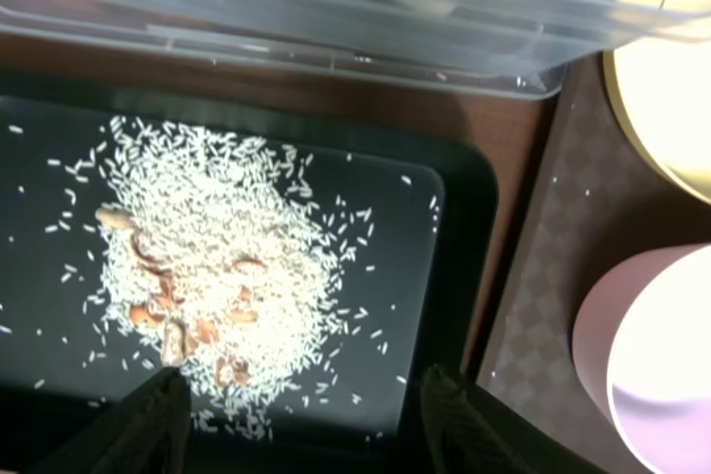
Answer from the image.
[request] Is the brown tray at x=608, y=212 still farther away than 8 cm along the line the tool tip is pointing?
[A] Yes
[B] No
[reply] [A] Yes
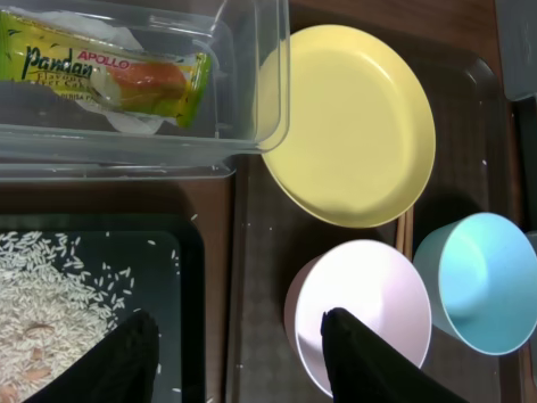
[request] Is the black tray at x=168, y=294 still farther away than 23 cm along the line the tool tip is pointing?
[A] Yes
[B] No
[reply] [B] No
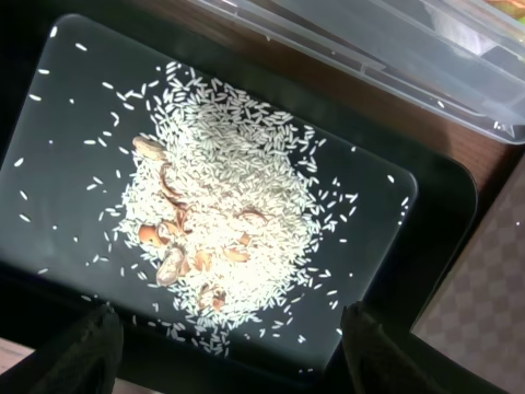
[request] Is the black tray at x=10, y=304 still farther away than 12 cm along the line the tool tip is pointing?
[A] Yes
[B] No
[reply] [B] No
